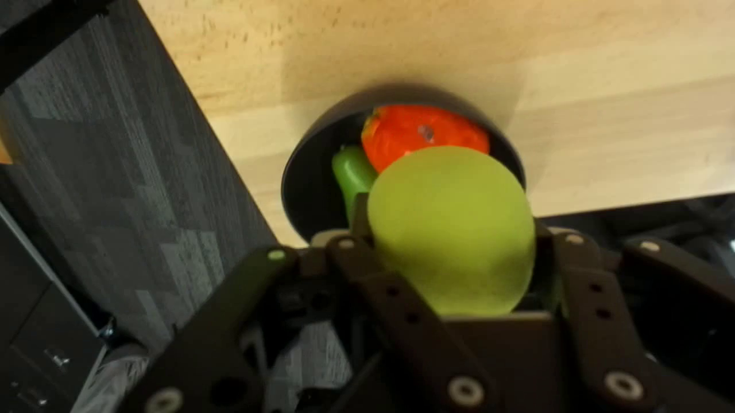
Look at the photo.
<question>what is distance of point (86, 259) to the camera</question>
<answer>approx. 1660 mm</answer>
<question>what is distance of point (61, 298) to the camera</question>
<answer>approx. 1605 mm</answer>
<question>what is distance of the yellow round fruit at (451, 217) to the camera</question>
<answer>approx. 125 mm</answer>
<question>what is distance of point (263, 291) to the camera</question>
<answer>approx. 102 mm</answer>
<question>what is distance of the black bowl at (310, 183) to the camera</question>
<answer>approx. 304 mm</answer>
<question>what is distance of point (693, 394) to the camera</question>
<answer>approx. 75 mm</answer>
